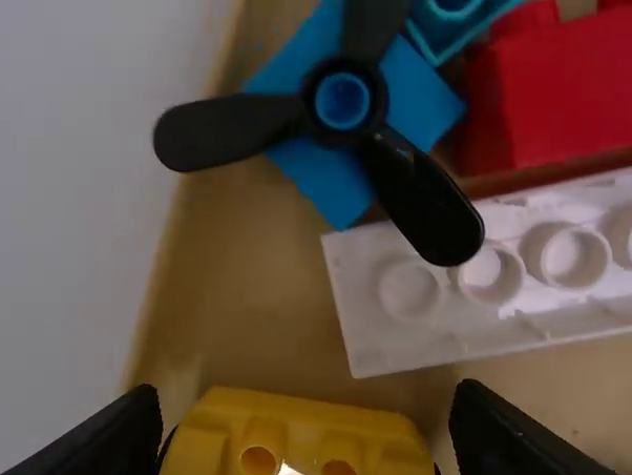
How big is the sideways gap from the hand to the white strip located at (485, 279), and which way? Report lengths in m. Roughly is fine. It comes to 0.04 m right.
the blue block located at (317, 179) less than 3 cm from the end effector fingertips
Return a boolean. False
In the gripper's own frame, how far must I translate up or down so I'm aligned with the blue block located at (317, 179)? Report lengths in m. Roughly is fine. It's 0.05 m up in the gripper's frame.
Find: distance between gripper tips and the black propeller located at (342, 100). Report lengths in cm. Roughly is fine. roughly 7 cm
